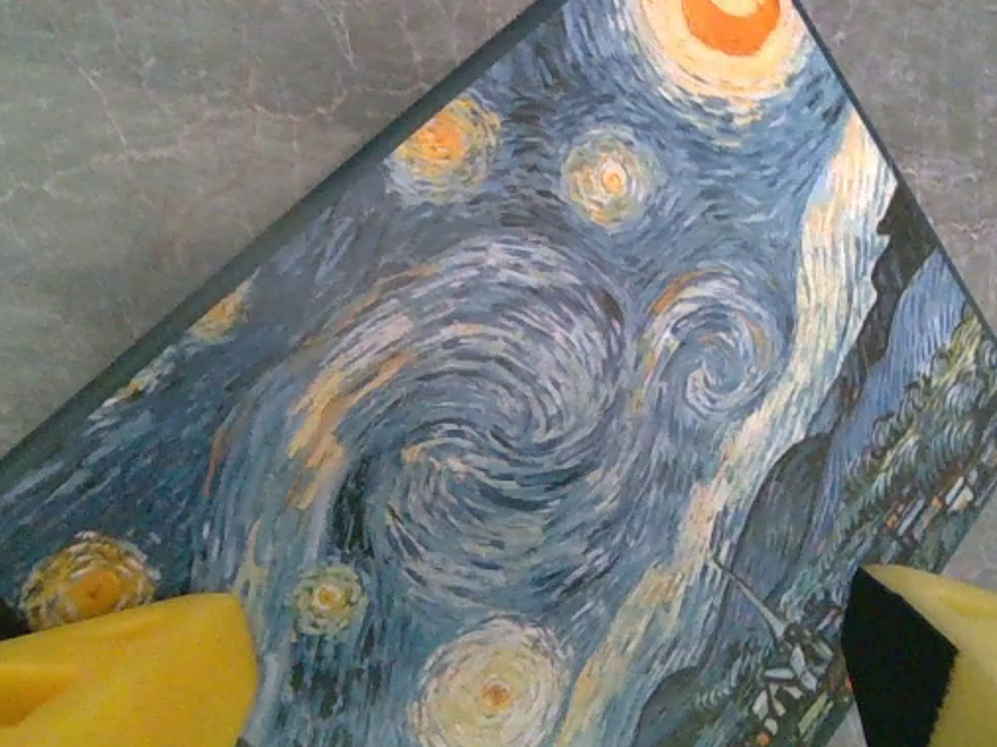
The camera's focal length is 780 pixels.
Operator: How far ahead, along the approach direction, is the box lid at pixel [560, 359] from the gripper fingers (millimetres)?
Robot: About 29 mm, forward only.
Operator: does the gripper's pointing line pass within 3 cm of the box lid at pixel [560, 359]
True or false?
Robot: True
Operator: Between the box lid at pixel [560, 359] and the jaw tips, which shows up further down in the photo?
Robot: In the photo, the jaw tips appear further down.
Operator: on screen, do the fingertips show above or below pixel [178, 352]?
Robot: The fingertips appear below pixel [178, 352] in the photo.
